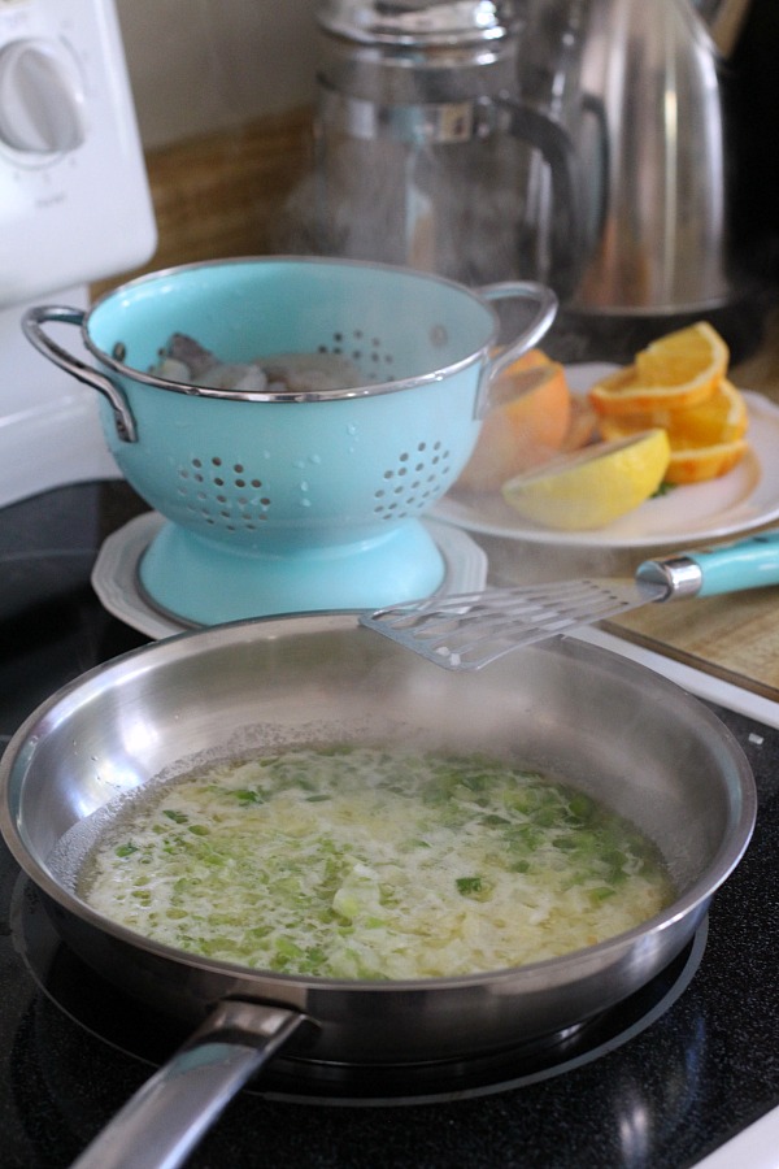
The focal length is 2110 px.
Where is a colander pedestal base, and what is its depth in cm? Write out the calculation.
Location: (287, 574)
Endpoints: (142, 582), (443, 566)
Apparent size = sqrt((443 - 142)^2 + (582 - 566)^2) = 301 px
Actual size ≈ 14.6 cm
Distance = focal length * actual size / apparent size = 2110 * 14.6 / 301 = 102.3 cm
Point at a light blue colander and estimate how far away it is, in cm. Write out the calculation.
Location: (292, 448)
Endpoints: (117, 460), (542, 335)
Apparent size = sqrt((542 - 117)^2 + (460 - 335)^2) = 443 px
Actual size ≈ 21.3 cm
Distance = focal length * actual size / apparent size = 2110 * 21.3 / 443 = 101.5 cm
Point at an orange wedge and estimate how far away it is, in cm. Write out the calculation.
Location: (693, 434)
Endpoints: (601, 435), (745, 433)
Apparent size = sqrt((745 - 601)^2 + (435 - 433)^2) = 144 px
Actual size ≈ 8.1 cm
Distance = focal length * actual size / apparent size = 2110 * 8.1 / 144 = 118.7 cm
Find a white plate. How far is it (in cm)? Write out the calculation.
Location: (162, 625)
Endpoints: (92, 578), (486, 559)
Apparent size = sqrt((486 - 92)^2 + (578 - 559)^2) = 394 px
Actual size ≈ 19.9 cm
Distance = focal length * actual size / apparent size = 2110 * 19.9 / 394 = 106.6 cm
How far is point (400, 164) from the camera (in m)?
1.237
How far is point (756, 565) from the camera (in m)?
1.049
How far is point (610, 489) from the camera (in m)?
1.105
